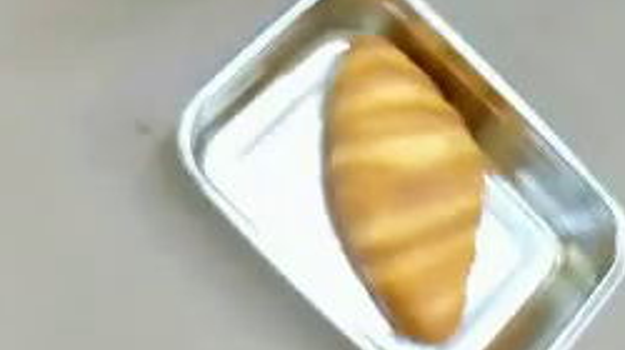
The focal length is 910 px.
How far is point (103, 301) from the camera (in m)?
0.39
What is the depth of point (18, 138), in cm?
39.4
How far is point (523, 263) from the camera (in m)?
0.44
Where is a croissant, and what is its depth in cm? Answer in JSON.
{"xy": [406, 163], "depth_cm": 38.9}
